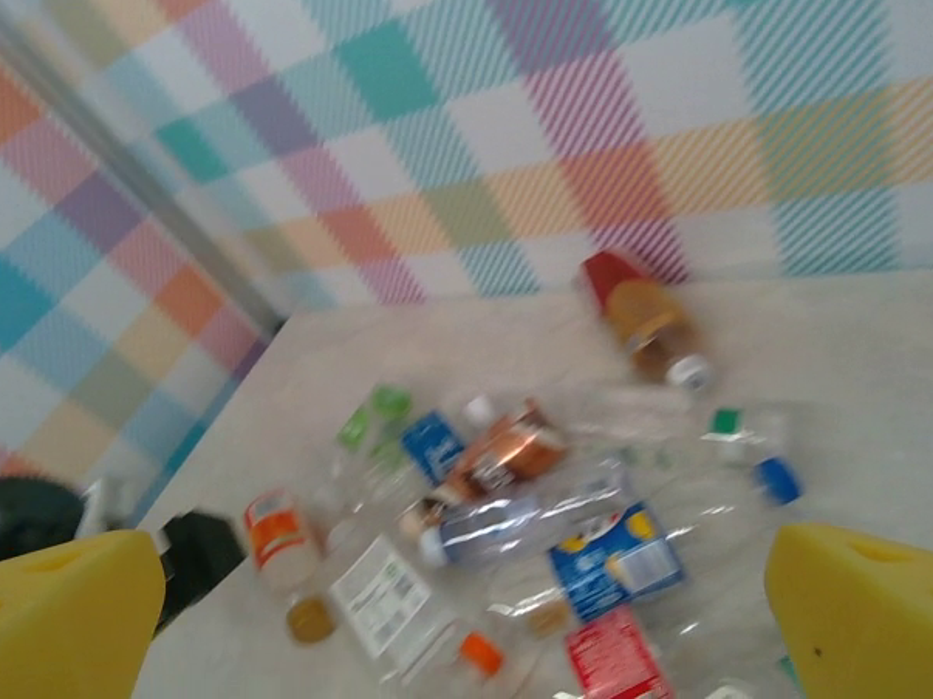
If objects in the photo were listed from top to bottom, which of the blue label seen at <619, 560> or the red label seen at <616, 667> would come earlier?
the blue label
Which half of the photo, right or left, would you crop off to get rid of the blue label seen at <619, 560>?
right
If the image were rotated by four quarter turns, would the blue label seen at <619, 560> sit on the left or right?
right
